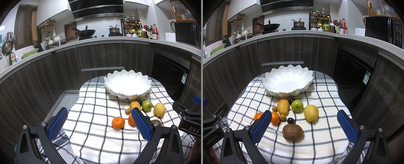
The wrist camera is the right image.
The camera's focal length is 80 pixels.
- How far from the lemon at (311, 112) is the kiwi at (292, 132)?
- 3.5in.
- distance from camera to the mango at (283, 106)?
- 11.3in.
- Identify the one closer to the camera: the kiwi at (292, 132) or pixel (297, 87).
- The kiwi at (292, 132).
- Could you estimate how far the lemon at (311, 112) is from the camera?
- 9.6in.
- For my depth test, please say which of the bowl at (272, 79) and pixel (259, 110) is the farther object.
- The bowl at (272, 79).
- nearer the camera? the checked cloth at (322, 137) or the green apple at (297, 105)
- The checked cloth.
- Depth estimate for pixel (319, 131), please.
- 8.9in.
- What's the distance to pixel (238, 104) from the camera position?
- 12.0in.
